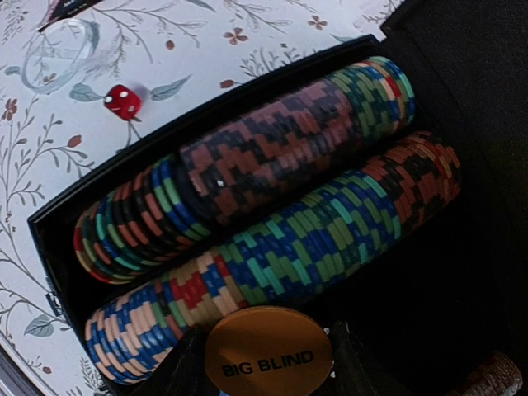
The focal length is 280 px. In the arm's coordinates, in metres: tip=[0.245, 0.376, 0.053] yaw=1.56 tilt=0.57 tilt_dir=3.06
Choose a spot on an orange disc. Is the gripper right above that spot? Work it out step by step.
Orange disc: at (265, 351)
Going straight down, the gripper lands at: (268, 340)
Gap right in the image ≈ -0.002 m
Gap up in the image ≈ -0.001 m
Image right, in the arm's axes = (cos(yaw), sin(yaw)) = (cos(1.56), sin(1.56)) = (0.011, 1.000)
Image up, in the arm's axes = (-sin(yaw), cos(yaw)) = (-1.000, 0.011)
Move = gap right · image right + gap up · image up = -0.002 · (0.011, 1.000) + (-0.001) · (-1.000, 0.011) = (0.001, -0.002) m
Target = tip + move = (0.245, 0.376) + (0.001, -0.002) = (0.246, 0.374) m
Length of the move = √(0.001² + (-0.002)²) = 0.002 m
Lined up (within 0.02 m)? 0.002 < 0.02, so yes
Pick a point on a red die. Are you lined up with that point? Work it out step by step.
Red die: at (121, 101)
Going straight down, the gripper lands at: (268, 340)
Gap right in the image ≈ -0.076 m
Gap up in the image ≈ 0.110 m
Image right, in the arm's axes = (cos(yaw), sin(yaw)) = (cos(1.56), sin(1.56)) = (0.011, 1.000)
Image up, in the arm's axes = (-sin(yaw), cos(yaw)) = (-1.000, 0.011)
Move = gap right · image right + gap up · image up = -0.076 · (0.011, 1.000) + 0.110 · (-1.000, 0.011) = (-0.111, -0.075) m
Target = tip + move = (0.245, 0.376) + (-0.111, -0.075) = (0.134, 0.301) m
Length of the move = √((-0.111)² + (-0.075)²) = 0.134 m
Lined up (within 0.02 m)? 0.134 ≥ 0.02, so no
